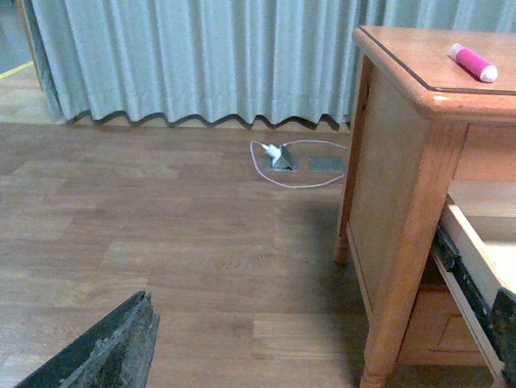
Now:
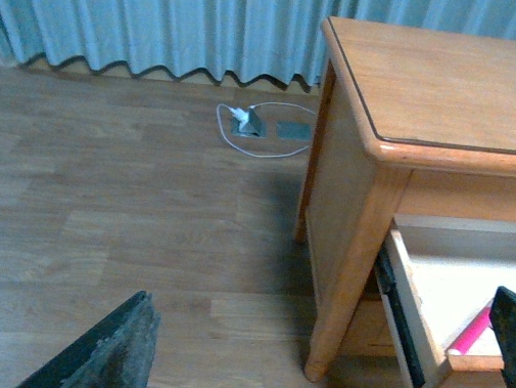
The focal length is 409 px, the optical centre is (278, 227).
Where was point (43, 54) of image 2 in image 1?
[88, 111]
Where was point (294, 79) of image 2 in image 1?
[323, 119]
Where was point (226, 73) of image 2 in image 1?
[257, 117]
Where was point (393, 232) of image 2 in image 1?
[451, 207]
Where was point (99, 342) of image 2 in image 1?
on the gripper
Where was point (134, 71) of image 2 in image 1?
[170, 120]
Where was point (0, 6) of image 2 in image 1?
[52, 70]
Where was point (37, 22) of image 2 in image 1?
[83, 81]
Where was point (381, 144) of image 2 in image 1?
[434, 95]
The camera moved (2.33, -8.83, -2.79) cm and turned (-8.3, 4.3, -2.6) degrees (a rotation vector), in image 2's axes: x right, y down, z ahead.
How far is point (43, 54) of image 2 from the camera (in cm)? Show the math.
Match in image 1: (88, 111)
Lens distortion: small
With the camera's turn undone = (88, 111) rotated by (8.3, -4.3, 2.6) degrees = (44, 27)
Shift in y = 27 − 54 = -27 px
Pixels from centre = 27 − 227 = -200 px
Depth = (focal length × move down − pixels from centre × move ahead) / shift = (409 × (-8.83) − (-200) × (-2.79)) / (-27) = (-3611.47 − 558) / (-27) = -4169.47 / (-27) = 154.4 cm
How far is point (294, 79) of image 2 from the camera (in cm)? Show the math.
Match in image 1: (323, 119)
Lens distortion: small
With the camera's turn undone = (323, 119) rotated by (8.3, -4.3, 2.6) degrees = (300, 55)
Shift in y = 55 − 79 = -24 px
Pixels from centre = 55 − 227 = -172 px
Depth = (focal length × move down − pixels from centre × move ahead) / shift = (409 × (-8.83) − (-172) × (-2.79)) / (-24) = (-3611.47 − 479.88) / (-24) = -4091.35 / (-24) = 170.5 cm
